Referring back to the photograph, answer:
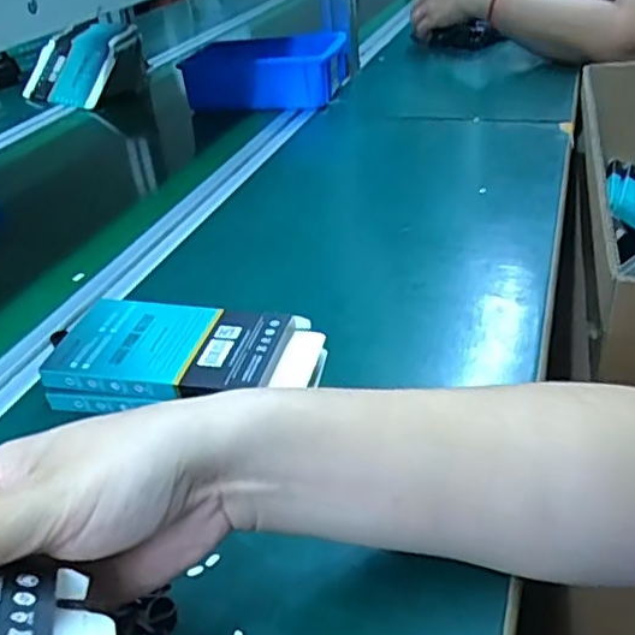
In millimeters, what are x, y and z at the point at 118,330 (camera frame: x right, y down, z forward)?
(-123, 8, 440)

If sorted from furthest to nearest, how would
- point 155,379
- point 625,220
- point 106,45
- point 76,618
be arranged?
point 106,45 → point 625,220 → point 155,379 → point 76,618

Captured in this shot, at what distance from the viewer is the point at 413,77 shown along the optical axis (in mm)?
1066

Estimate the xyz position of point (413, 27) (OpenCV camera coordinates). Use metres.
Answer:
(0.143, -0.436, 1.066)

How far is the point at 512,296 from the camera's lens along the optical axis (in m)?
0.488

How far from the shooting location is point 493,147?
0.733 m

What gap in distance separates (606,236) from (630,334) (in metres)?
0.073

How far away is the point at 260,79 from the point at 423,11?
34.2cm

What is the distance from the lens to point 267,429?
268 mm

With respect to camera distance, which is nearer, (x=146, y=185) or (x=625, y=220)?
(x=625, y=220)

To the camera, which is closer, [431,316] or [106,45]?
[431,316]

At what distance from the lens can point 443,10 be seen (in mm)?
1037

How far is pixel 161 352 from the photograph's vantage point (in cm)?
41.7

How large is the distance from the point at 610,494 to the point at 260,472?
5.47 inches

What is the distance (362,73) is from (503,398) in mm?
807

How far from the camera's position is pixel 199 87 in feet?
2.865

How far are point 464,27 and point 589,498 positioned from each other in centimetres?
92.7

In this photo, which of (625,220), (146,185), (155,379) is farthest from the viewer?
(146,185)

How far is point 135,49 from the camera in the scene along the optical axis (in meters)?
1.037

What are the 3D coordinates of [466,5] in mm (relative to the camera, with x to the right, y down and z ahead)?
(212, -446, 1015)

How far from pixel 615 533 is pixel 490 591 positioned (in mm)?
56

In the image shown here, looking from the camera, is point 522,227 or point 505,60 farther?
point 505,60

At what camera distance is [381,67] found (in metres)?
1.049
